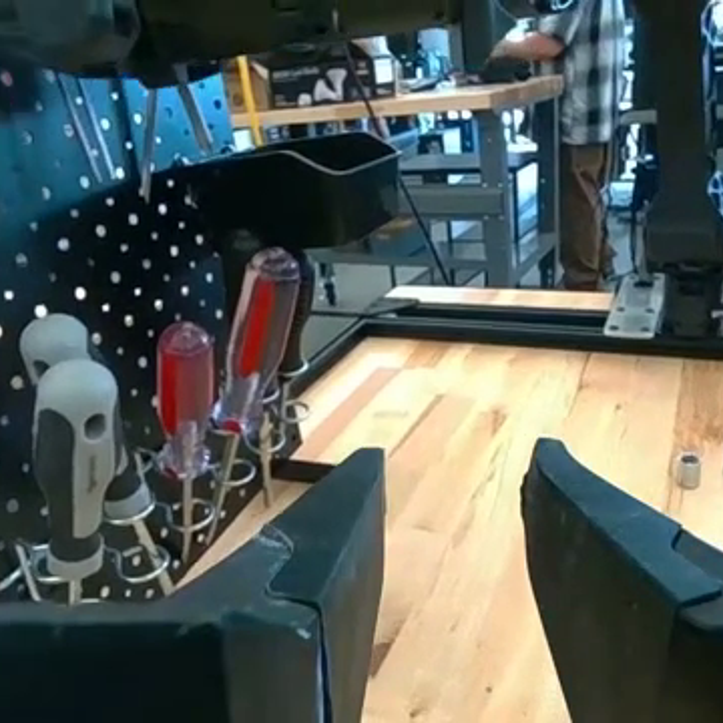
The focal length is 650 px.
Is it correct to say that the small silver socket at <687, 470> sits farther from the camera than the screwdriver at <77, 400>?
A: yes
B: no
A: yes
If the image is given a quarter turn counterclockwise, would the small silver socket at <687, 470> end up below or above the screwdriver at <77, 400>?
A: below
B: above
B: above
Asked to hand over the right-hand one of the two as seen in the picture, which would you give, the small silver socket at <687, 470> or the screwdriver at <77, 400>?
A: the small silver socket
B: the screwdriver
A: the small silver socket
